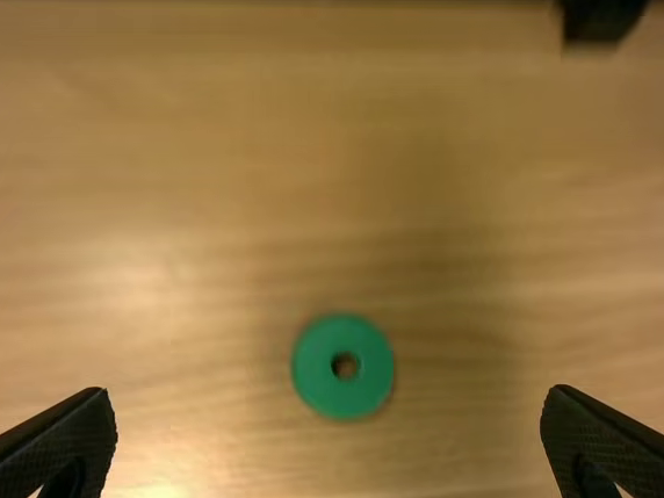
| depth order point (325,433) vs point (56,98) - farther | Point (56,98). |
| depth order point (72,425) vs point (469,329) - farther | Point (469,329). |
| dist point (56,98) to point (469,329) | 31.0 centimetres. |
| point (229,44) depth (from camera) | 32.8 centimetres. |
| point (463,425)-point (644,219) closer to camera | Point (463,425). |
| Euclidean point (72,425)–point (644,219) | 36.9 centimetres. |
